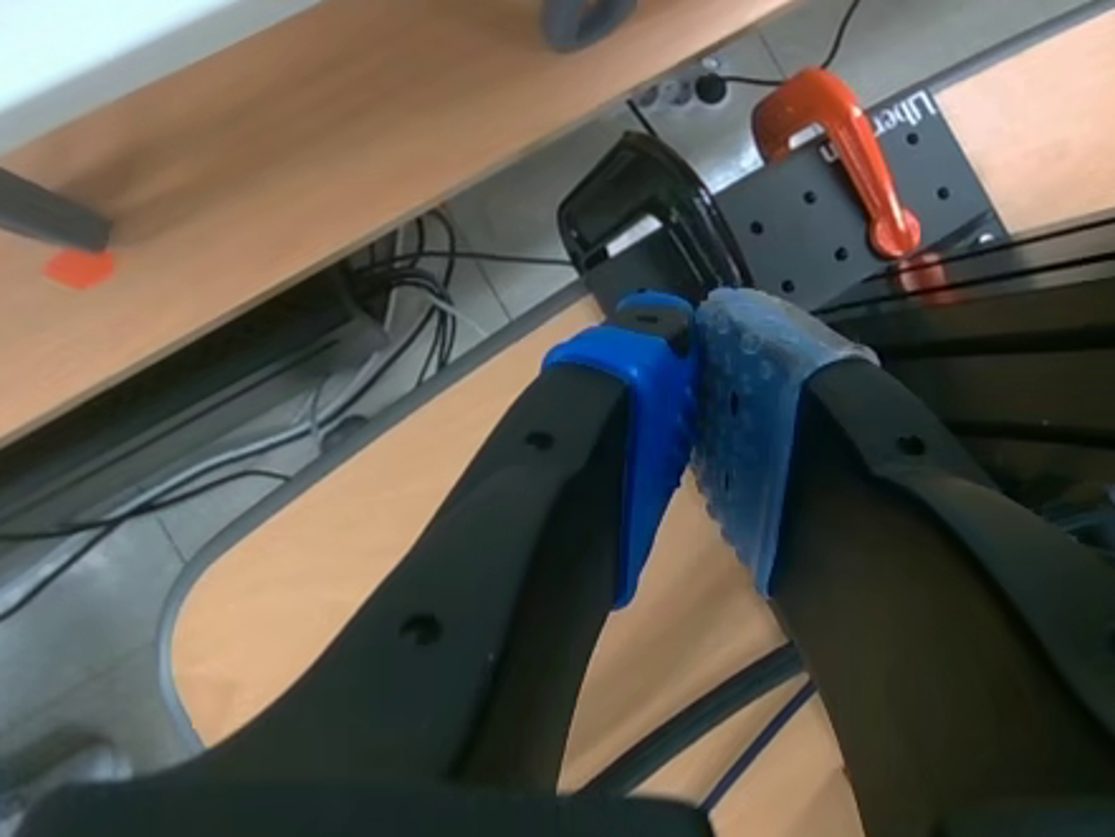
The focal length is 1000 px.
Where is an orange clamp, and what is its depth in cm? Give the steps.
Pixel: (845, 150)
Opposite edges: (774, 91), (919, 236)
Apparent size = √((919 - 774)² + (236 - 91)²) = 205 px
True size ≈ 10.1 cm
Distance = focal length · true size / apparent size = 1000 · 10.1 / 205 = 49.3 cm
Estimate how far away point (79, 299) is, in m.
0.432
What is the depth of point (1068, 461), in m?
0.264
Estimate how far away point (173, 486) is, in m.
1.153
